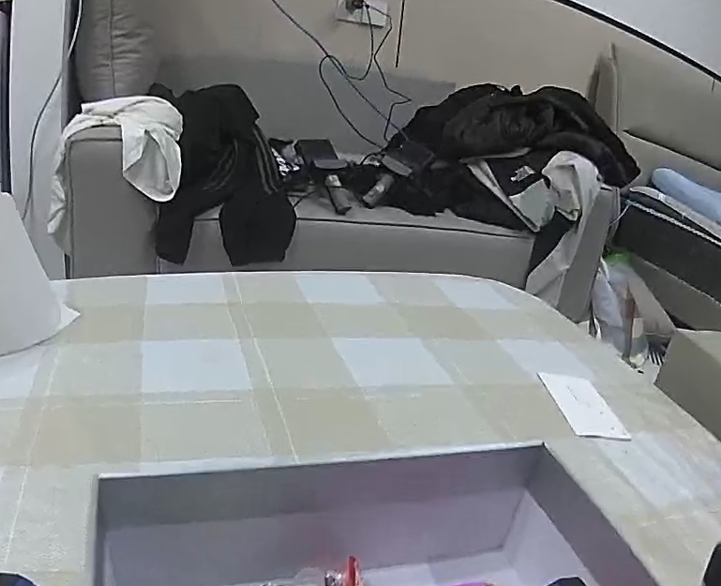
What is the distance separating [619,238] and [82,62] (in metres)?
1.887

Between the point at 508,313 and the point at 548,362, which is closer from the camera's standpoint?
the point at 548,362

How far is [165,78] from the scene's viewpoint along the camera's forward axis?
1.536 metres

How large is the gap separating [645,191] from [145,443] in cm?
218.4

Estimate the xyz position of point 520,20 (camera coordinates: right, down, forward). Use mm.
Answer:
(613, -1045, 1947)

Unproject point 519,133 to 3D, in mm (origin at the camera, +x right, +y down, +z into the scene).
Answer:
(421, -432, 1452)

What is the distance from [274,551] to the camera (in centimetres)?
20.5

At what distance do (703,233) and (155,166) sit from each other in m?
1.731

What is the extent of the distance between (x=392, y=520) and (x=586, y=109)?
5.085ft

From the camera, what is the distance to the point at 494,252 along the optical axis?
1.392 m

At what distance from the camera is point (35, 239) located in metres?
1.208

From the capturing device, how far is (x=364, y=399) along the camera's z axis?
36.9 cm

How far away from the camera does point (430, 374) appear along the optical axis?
16.45 inches

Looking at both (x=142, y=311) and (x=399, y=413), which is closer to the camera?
(x=399, y=413)

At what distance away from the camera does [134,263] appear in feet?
3.633

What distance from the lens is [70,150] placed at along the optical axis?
39.16 inches

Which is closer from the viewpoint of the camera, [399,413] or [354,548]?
[354,548]

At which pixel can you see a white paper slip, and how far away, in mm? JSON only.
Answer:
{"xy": [584, 407], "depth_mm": 409}
